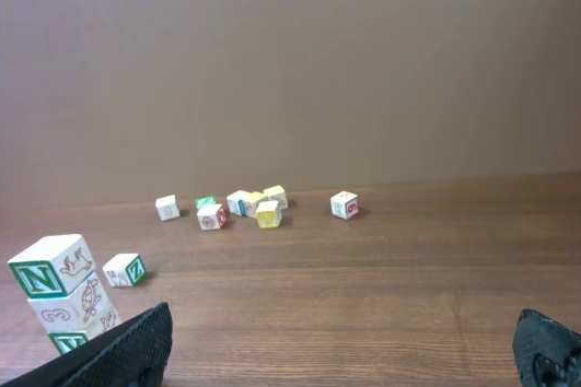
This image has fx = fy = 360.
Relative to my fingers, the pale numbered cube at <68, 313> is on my left.
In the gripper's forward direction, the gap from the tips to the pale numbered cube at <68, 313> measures 11.3 cm.
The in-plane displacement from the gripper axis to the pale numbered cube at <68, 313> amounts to 19.0 cm to the left and 10.3 cm down.
